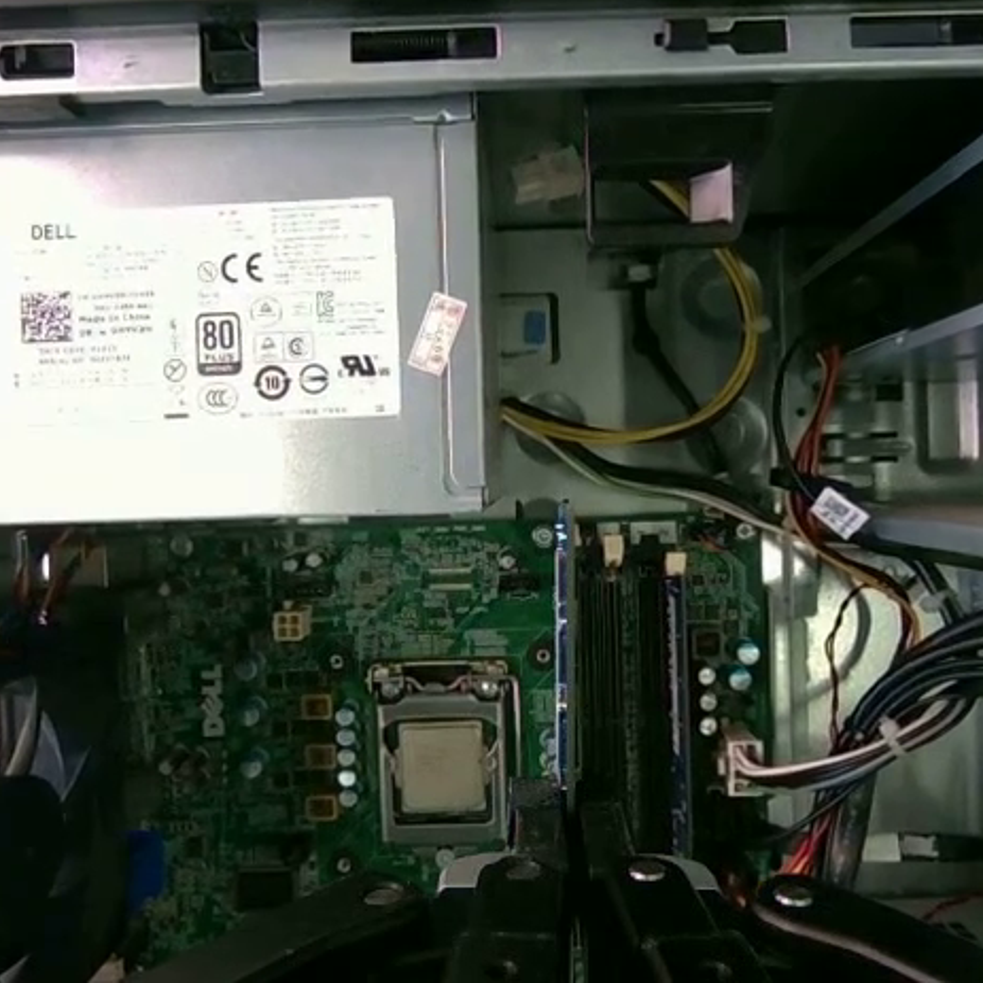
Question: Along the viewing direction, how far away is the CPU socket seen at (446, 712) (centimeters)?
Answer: 30.0 centimeters.

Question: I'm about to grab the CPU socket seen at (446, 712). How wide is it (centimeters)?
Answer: 4.8 centimeters.

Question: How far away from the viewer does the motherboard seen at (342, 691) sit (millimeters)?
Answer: 304 millimeters.

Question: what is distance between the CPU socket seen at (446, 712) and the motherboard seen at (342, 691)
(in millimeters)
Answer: 39 millimeters.

